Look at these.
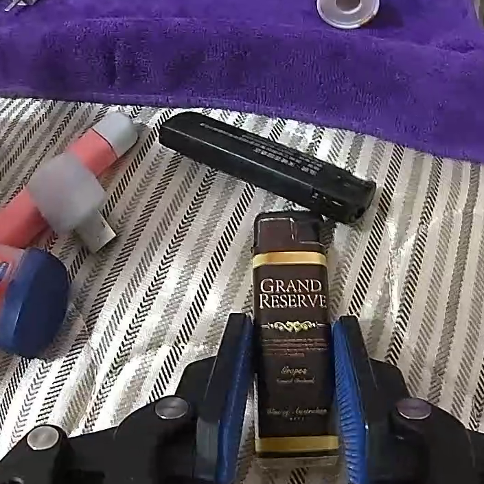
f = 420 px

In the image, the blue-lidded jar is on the left.
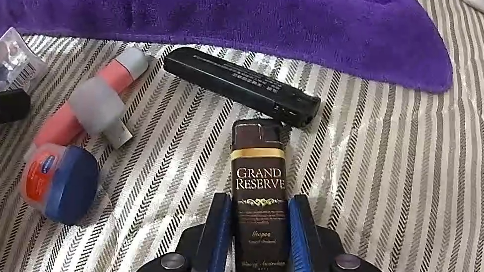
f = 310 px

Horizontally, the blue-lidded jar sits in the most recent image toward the left.
